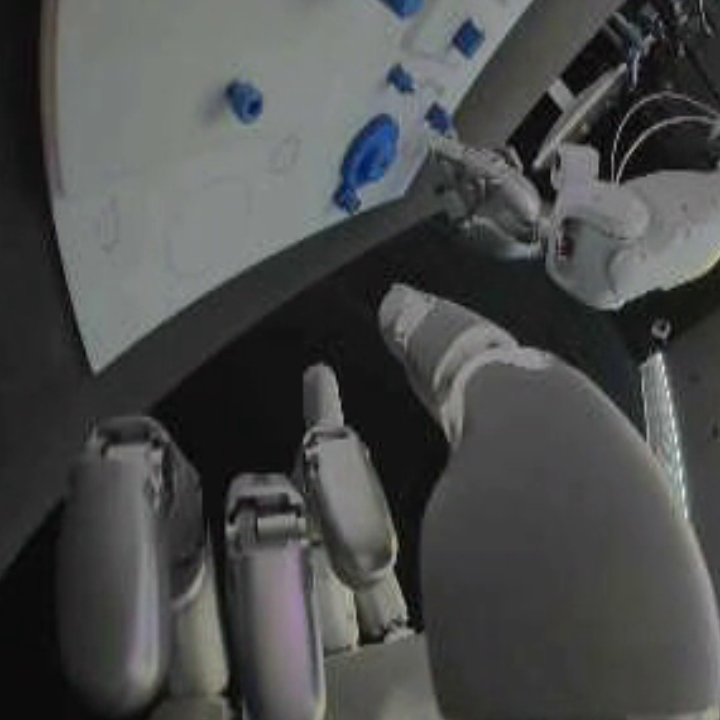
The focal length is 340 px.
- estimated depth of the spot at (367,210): 0.422 m.
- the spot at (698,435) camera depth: 1.464 m.
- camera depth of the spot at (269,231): 0.263 m.
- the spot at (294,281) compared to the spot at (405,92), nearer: The spot at (405,92).
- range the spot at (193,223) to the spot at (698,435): 2.601 m.
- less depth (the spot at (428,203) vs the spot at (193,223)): The spot at (193,223).
